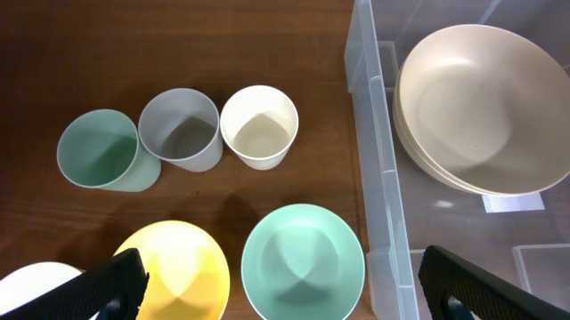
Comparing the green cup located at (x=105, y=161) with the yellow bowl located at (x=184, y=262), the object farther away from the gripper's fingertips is the green cup.
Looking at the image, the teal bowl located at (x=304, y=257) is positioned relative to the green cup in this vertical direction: down.
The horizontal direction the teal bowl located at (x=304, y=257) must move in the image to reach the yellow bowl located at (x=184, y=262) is left.
